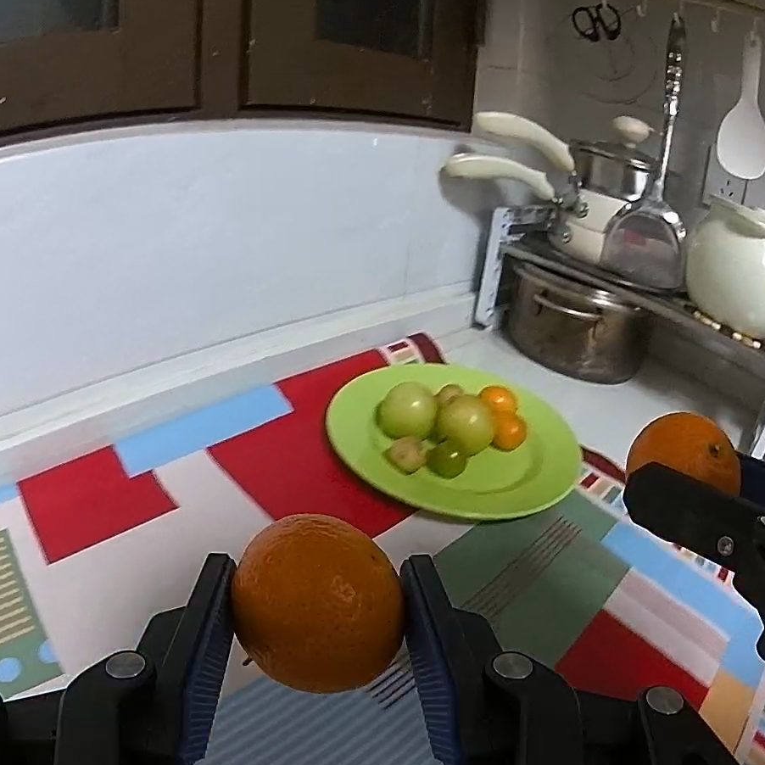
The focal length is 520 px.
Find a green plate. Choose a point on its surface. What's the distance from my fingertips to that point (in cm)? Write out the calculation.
Where the fingertips would meet: pixel (318, 571), depth: about 13.1 cm
Green plate: pixel (524, 481), depth: about 39.5 cm
Ahead = object depth - fingertip depth = 39.5 - 13.1 = 26.4 cm
Right of the fingertips: about 16.4 cm
Down from the fingertips: about 0.2 cm
Distance = sqrt(ahead^2 + right^2 + down^2) = sqrt(26.4^2 + 16.4^2 + 0.2^2) = 31.1 cm
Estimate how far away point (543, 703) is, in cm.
6.6
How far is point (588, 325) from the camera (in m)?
0.521
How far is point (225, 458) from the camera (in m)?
0.410
